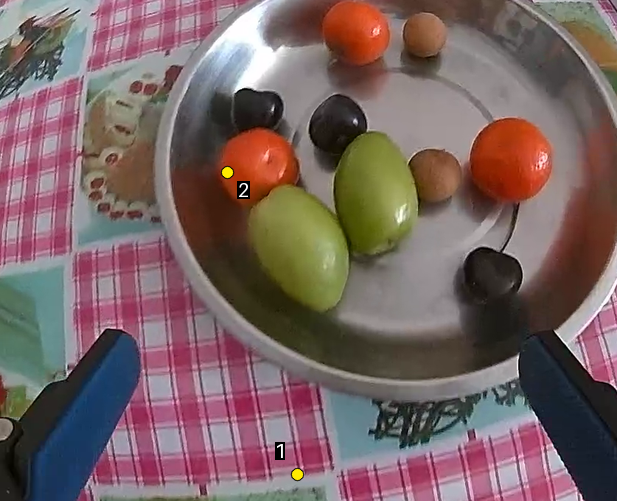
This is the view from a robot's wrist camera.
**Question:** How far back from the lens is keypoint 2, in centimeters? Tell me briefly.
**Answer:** 20.2 cm or so.

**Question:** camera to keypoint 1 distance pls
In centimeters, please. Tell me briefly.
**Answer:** 18.4 cm or so.

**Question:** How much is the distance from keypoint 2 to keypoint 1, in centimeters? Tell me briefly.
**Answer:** roughly 14.0 cm

